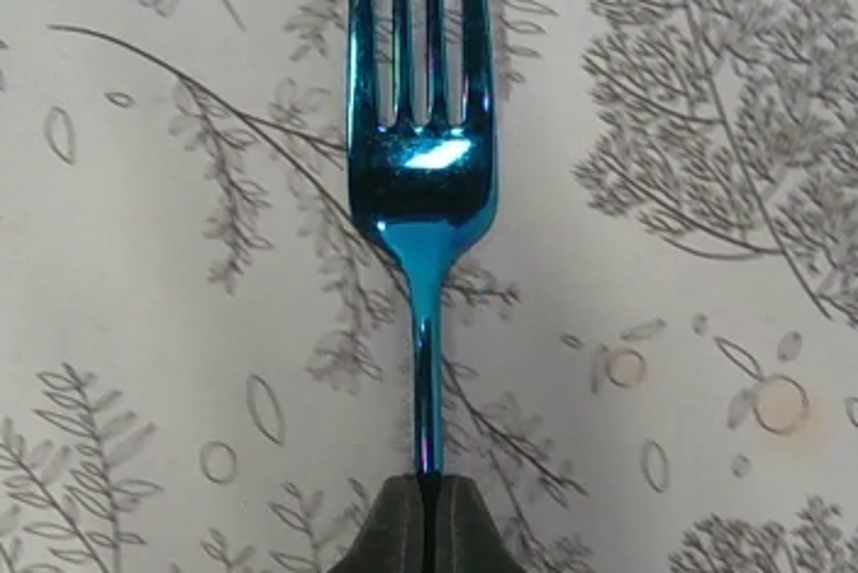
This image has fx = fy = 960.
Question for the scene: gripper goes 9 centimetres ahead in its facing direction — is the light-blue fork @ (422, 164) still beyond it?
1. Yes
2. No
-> 2
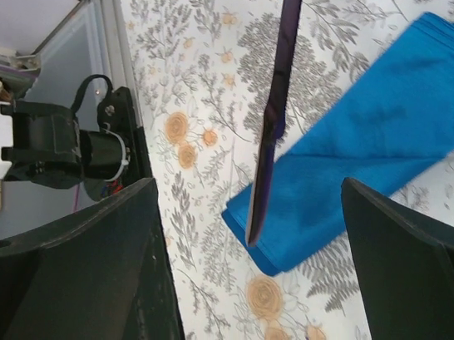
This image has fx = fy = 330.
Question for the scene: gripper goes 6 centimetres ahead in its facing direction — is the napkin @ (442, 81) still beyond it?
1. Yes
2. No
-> 1
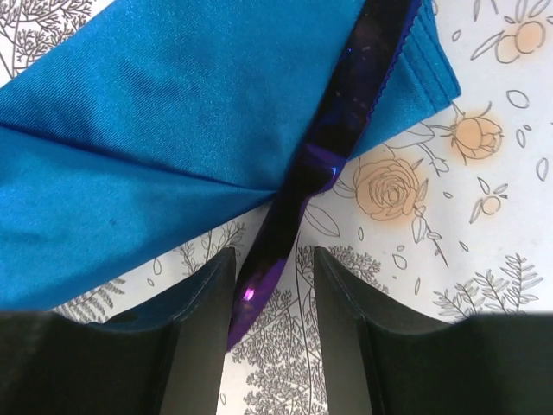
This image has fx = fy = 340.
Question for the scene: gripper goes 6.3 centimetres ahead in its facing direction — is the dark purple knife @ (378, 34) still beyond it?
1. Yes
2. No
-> 2
